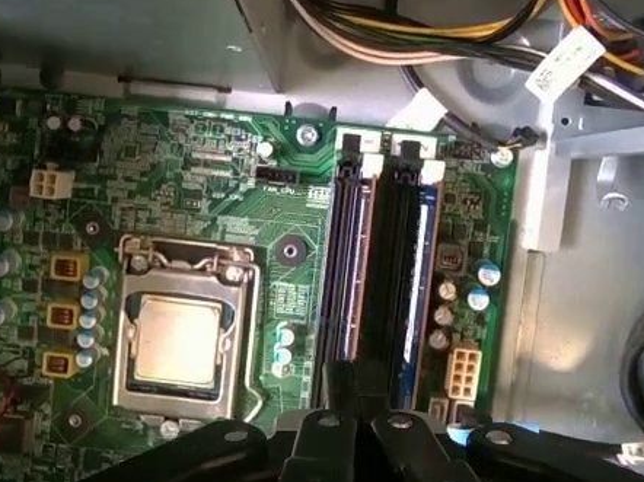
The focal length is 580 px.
Question: Which half of the frame is the better place to drop a tool that must not touch the CPU socket, left or right?
Answer: right

Question: After a horizontal flip (left swapped with right), which half of the image would the part of the green motherboard at (38, 195) be in, right or left?
Answer: right

Question: Of two statements, 'the green motherboard at (38, 195) is left of the centre' and 'the green motherboard at (38, 195) is right of the centre', which is true, the second or the first?
Answer: the first

Question: Which side of the frame should the arm head for if it wants to avoid the CPU socket: right or left?
Answer: right

